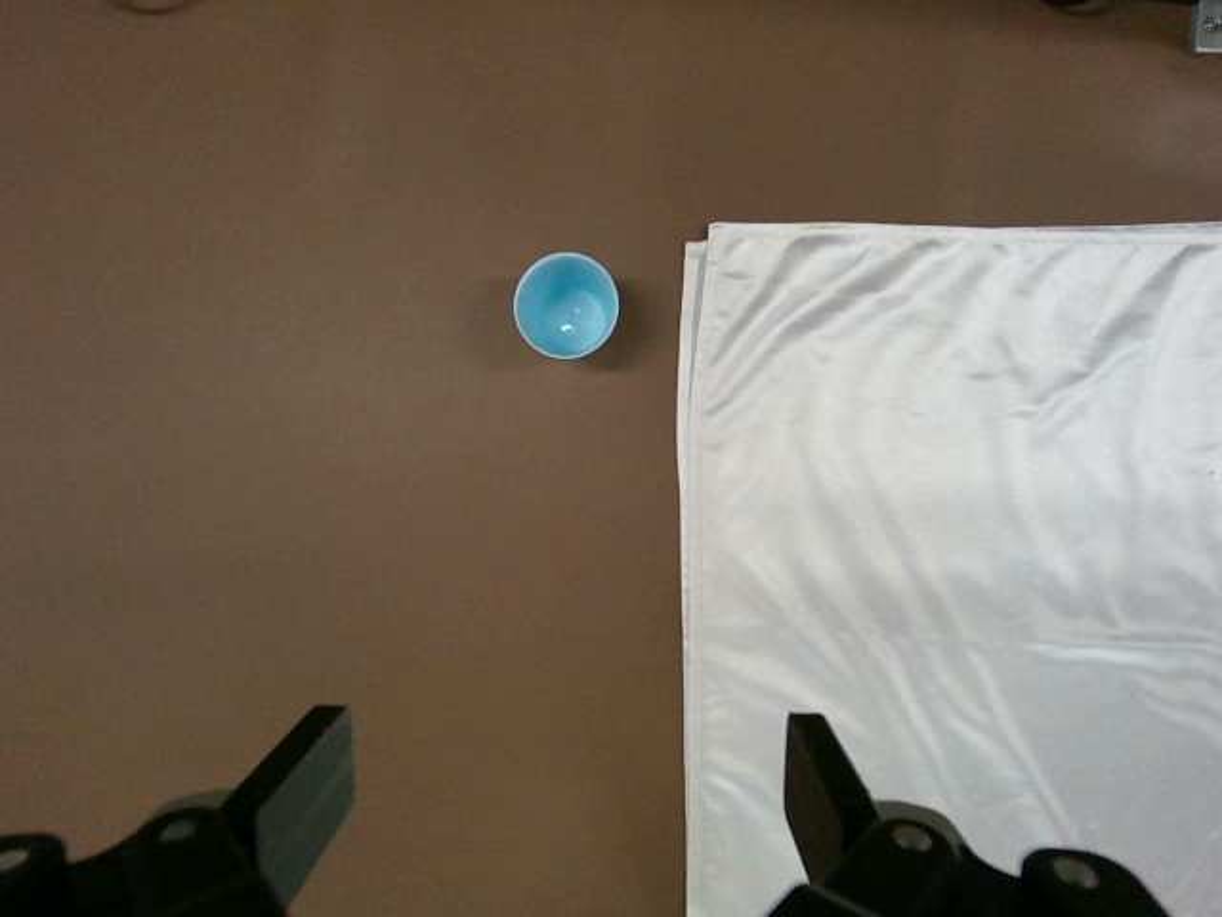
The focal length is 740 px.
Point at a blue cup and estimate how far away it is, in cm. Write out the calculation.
Position in the image: (566, 300)
Endpoints: (514, 305), (617, 305)
Span in pixels = 617 - 514 = 103 px
Real span ≈ 7.9 cm
Depth = focal length * real span / span in pixels = 740 * 7.9 / 103 = 56.8 cm
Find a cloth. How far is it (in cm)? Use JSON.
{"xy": [951, 430], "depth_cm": 61.8}
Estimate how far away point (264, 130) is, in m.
0.619
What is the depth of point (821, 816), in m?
0.123
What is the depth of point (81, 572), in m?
0.642
